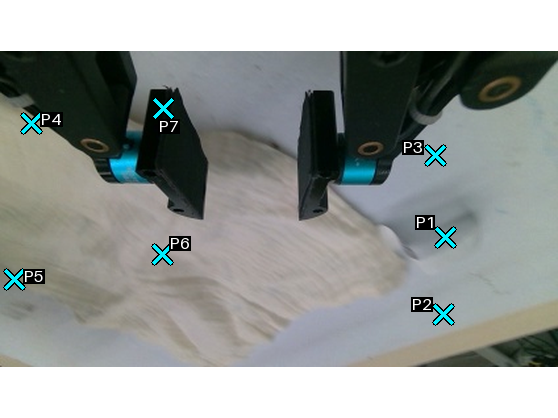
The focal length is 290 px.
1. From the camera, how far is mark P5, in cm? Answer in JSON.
{"result_cm": 29}
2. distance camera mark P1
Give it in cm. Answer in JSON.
{"result_cm": 20}
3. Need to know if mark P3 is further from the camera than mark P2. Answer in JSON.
{"result": false}
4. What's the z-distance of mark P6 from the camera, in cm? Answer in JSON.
{"result_cm": 25}
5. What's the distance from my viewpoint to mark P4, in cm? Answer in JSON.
{"result_cm": 18}
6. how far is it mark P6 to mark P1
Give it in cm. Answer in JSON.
{"result_cm": 22}
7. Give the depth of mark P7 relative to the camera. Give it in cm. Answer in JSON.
{"result_cm": 8}
